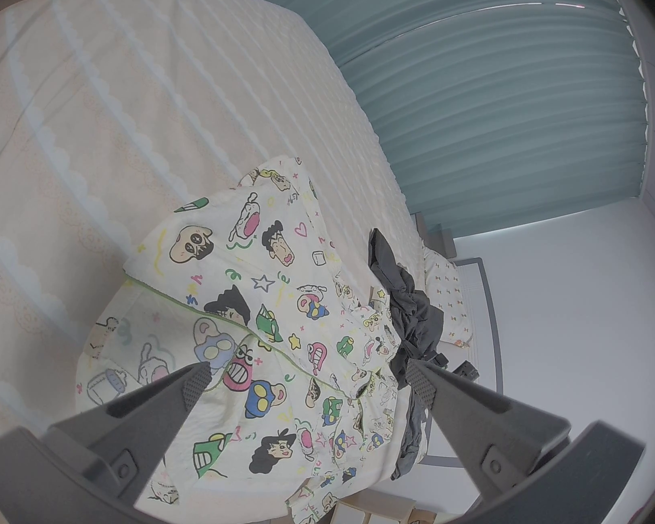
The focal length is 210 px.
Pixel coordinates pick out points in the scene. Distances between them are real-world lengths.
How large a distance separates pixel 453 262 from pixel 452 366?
86.3 cm

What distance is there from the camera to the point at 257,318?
0.710 feet

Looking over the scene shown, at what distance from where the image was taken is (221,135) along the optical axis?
221mm

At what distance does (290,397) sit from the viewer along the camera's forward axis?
0.228m

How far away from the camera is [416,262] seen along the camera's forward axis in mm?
1149

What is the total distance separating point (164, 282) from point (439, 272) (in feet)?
5.035

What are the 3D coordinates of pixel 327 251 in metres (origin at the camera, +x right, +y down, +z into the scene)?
(0.000, -0.019, 0.356)

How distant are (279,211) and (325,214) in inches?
5.75

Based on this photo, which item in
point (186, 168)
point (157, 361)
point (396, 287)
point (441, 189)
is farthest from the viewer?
point (441, 189)

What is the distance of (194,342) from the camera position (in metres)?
0.158

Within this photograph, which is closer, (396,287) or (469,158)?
(396,287)

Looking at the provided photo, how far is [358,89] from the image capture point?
1064 millimetres

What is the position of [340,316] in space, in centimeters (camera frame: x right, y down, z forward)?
(2.3, 9.4, 35.8)

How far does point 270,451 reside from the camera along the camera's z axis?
0.597 ft

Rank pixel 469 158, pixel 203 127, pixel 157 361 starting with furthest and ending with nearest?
pixel 469 158, pixel 203 127, pixel 157 361

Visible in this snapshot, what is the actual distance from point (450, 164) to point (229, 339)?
168.4cm

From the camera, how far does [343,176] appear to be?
510mm

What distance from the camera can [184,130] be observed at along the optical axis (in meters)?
0.176

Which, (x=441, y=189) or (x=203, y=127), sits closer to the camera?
(x=203, y=127)

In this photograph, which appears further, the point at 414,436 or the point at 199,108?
the point at 414,436

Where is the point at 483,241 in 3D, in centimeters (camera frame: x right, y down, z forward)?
(139.3, -18.0, 163.0)

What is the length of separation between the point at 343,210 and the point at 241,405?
1.352 feet

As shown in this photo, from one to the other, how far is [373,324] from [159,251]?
402mm
